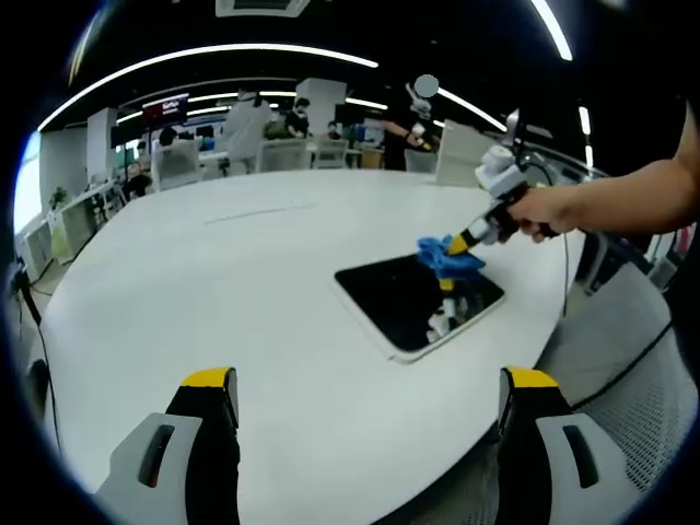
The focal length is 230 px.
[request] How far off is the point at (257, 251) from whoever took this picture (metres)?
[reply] Depth: 0.360 m.
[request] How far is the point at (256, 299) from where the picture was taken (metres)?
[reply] 0.261 m.
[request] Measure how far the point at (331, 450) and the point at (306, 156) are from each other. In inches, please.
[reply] Just about 121.7 in.
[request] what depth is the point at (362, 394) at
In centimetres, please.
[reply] Maybe 17.6 cm.
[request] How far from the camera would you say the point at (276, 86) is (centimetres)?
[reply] Looks like 421.8 cm.
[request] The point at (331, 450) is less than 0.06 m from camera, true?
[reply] nope
